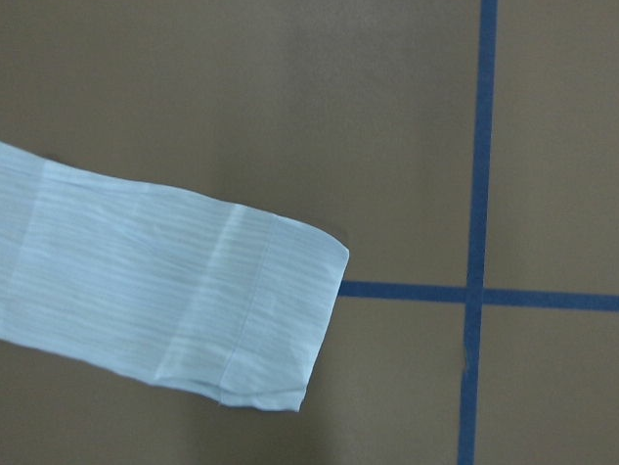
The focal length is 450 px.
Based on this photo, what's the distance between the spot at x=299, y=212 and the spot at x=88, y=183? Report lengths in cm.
Estimated: 13.7 cm.
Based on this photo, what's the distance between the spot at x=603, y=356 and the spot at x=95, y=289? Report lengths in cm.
Estimated: 31.5 cm.
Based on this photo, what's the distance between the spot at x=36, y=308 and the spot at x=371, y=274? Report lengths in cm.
Estimated: 21.5 cm.
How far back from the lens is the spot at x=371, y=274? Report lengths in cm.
27.9 cm from the camera.
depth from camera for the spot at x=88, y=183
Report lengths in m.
0.290 m or so.
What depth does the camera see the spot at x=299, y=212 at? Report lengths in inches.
About 11.1 in from the camera.
